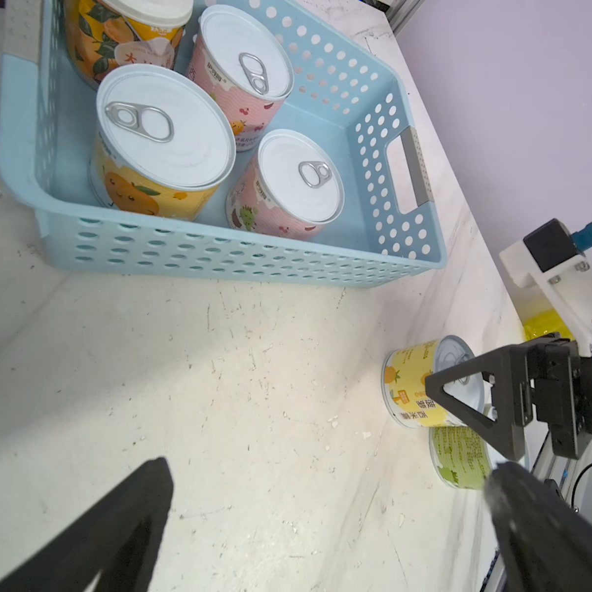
To be in line with the pink-labelled can at (284, 200), the fingertips should slide 1.4 inches to the left.
The fingertips would draw even with the pink-labelled can at (284, 200) after a forward move of 6.7 inches.
Distance from the fingertips to the light blue basket at (327, 58): 13.6 inches.
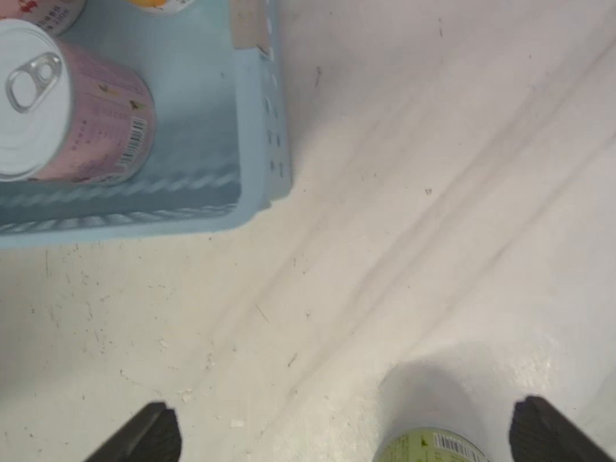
To be in line with the can lid at (8, 98), the fingertips should slide 6.7 inches to the left.
The fingertips would draw even with the light blue basket at (203, 55) after a forward move of 7.5 inches.
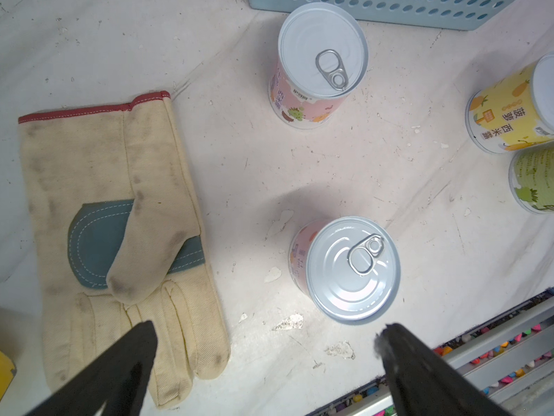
To be in line with the pink-labelled can at (322, 46), the fingertips should slide 1.6 inches to the right.
The fingertips would draw even with the pink-labelled can at (322, 46) after a forward move of 6.3 inches.
